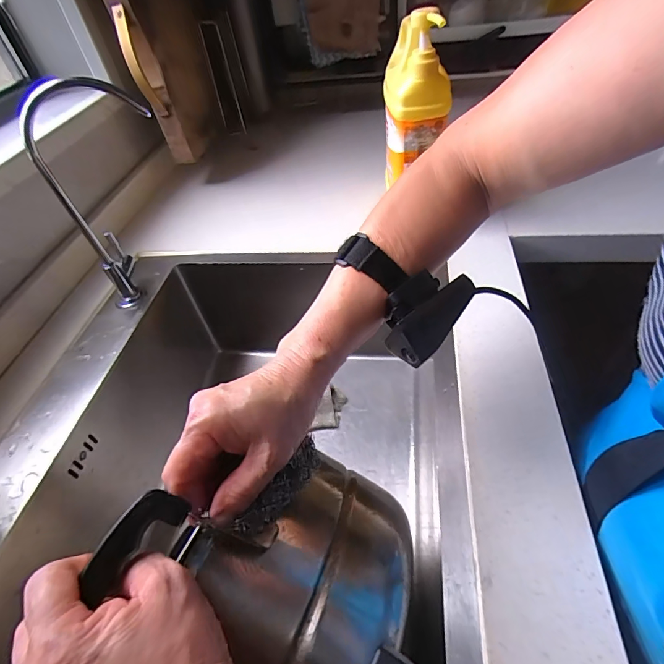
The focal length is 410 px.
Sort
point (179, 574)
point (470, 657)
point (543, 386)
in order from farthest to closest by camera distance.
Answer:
1. point (543, 386)
2. point (470, 657)
3. point (179, 574)

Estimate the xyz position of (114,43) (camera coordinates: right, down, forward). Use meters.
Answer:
(-0.312, -0.413, 0.566)

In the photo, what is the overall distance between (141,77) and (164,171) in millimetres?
185

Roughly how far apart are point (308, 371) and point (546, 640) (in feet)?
0.740

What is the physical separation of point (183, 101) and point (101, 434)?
572 mm

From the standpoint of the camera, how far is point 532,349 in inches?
16.13

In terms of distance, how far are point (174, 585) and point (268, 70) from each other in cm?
114.5

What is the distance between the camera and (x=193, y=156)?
689 millimetres

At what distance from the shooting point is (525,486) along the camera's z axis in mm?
327

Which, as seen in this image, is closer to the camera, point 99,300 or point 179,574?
point 179,574

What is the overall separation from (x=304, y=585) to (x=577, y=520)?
20.3cm

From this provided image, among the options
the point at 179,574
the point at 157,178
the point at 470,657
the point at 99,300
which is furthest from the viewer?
the point at 157,178

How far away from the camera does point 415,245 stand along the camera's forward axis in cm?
27.7

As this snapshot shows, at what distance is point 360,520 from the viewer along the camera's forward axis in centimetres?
31.7

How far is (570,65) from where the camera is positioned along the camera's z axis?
7.87 inches

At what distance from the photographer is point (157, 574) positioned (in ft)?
0.636

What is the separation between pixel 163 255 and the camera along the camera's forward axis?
1.993ft

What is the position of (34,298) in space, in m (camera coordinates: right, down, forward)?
(-0.373, -0.043, 0.510)

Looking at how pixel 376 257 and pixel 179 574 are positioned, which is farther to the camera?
pixel 376 257

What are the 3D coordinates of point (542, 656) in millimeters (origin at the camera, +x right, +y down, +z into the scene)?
(129, 199, 258)

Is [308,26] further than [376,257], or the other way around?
[308,26]

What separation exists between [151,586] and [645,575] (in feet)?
0.885

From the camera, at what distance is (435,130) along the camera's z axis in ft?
1.565
